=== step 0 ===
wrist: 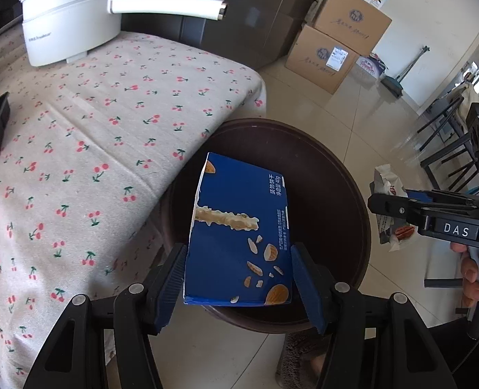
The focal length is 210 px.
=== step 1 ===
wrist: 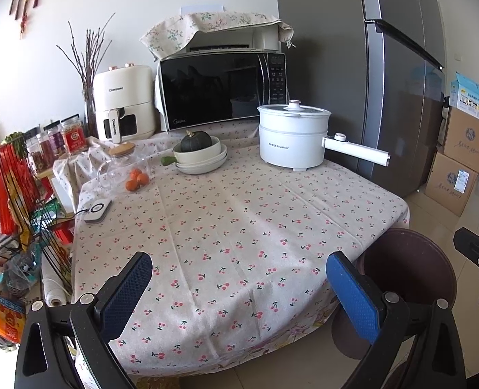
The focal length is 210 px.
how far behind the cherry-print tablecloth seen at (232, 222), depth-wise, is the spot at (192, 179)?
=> 17.2 cm
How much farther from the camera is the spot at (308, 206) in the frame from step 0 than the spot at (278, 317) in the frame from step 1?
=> 8.3 cm
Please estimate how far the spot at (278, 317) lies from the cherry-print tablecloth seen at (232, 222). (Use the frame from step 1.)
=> 21.5 cm
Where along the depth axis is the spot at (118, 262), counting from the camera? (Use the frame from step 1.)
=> 33.2 cm
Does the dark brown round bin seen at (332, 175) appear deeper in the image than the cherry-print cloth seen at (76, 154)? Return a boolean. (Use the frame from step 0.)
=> True
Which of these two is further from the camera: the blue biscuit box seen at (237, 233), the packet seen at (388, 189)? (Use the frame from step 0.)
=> The packet
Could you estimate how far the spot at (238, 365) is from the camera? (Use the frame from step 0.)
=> 35.2 cm
